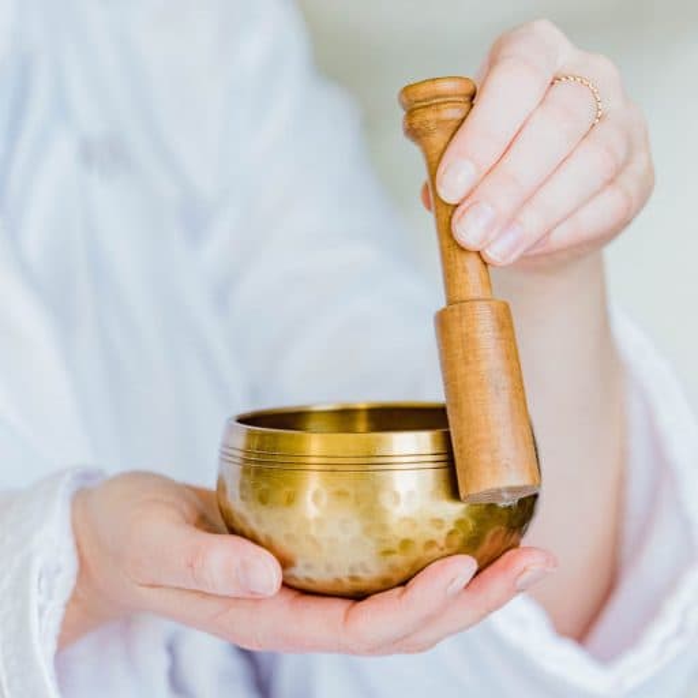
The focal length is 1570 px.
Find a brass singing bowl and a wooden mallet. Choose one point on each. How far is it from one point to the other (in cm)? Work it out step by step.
Brass singing bowl: pixel (355, 495), depth ≈ 49.8 cm
Wooden mallet: pixel (473, 327), depth ≈ 49.3 cm
Difference across the image ≈ 6.5 cm
Depth difference = 49.8 - 49.3 = 0.5 cm
Distance = √(difference across the image² + depth difference²) = √(6.5² + 0.5²) = 6.5 cm
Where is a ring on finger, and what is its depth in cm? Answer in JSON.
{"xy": [589, 87], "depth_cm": 53.1}
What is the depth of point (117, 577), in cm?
56.2
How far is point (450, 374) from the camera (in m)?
0.496
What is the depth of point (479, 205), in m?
0.500
